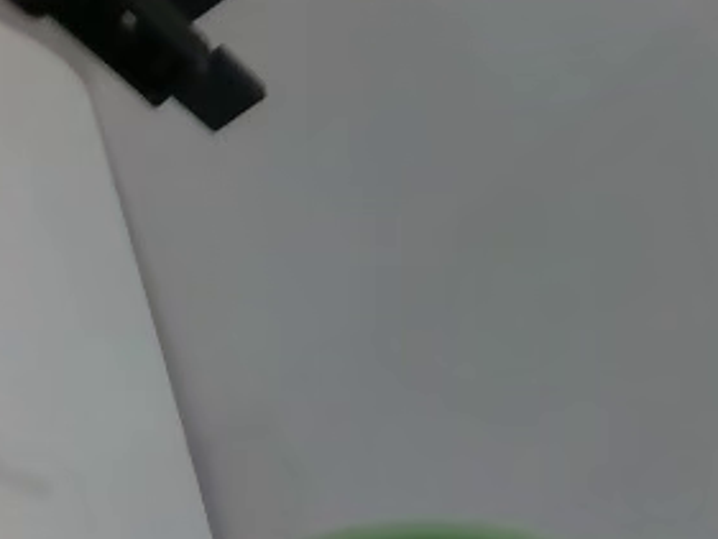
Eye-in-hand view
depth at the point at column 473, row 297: 25 in
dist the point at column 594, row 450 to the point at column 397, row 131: 7 in
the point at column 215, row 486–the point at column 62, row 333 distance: 4 in
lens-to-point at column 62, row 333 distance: 27 in
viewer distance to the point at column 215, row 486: 28 in
